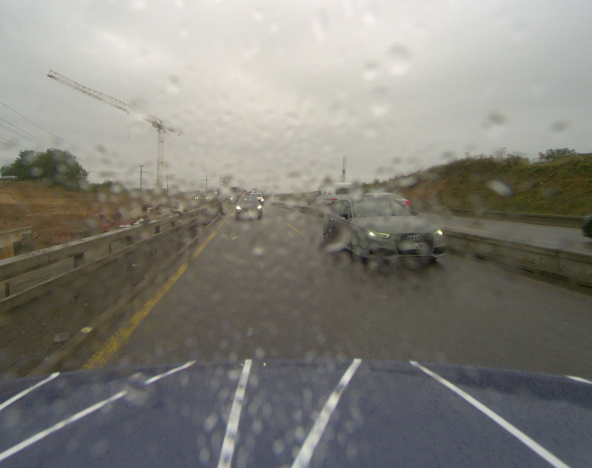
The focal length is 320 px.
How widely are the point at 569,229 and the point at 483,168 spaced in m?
16.9

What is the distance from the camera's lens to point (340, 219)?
8.72 m

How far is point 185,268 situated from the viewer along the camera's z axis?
24.2ft

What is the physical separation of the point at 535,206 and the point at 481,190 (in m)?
6.97

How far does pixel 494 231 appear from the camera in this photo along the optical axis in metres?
14.0

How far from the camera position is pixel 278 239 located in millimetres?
11989

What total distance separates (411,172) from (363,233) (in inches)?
1689

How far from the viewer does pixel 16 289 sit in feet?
9.27

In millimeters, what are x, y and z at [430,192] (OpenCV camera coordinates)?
(13267, -4379, 35040)

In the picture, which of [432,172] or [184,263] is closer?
[184,263]

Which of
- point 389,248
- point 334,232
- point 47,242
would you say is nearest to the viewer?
point 389,248

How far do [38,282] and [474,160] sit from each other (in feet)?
113

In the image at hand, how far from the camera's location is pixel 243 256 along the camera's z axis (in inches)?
343

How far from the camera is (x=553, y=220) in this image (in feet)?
49.1

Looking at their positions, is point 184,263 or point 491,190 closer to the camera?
point 184,263

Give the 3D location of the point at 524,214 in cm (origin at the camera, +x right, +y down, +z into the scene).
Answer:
(1003, -96, 1618)

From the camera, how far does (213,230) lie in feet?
50.4

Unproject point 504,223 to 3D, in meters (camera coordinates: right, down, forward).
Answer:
(9.62, -0.61, 16.95)

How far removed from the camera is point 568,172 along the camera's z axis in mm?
22603

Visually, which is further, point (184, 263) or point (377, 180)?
point (377, 180)

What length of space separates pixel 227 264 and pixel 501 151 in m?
30.6

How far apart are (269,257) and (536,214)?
54.5 ft

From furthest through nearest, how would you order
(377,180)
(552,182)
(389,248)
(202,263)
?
(377,180) → (552,182) → (202,263) → (389,248)
